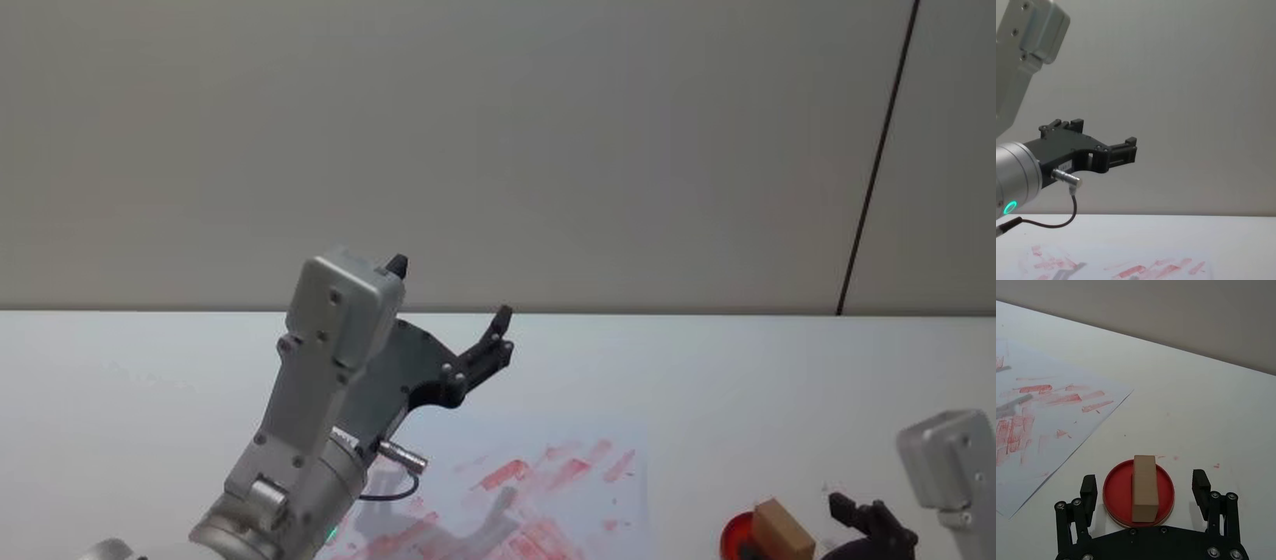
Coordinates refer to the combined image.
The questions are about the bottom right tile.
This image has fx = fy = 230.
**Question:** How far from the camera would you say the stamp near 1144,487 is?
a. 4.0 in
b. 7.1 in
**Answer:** b. 7.1 in

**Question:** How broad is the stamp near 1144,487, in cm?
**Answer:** 2.0 cm

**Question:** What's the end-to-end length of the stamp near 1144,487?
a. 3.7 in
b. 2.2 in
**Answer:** b. 2.2 in

